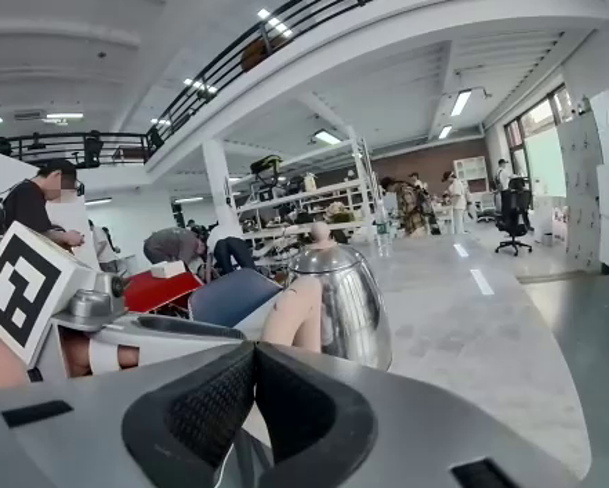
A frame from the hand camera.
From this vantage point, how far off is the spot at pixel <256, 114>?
2.48 meters
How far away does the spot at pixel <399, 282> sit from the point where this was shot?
0.68 meters
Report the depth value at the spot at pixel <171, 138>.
3.03 meters
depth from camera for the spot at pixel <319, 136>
3.71 meters
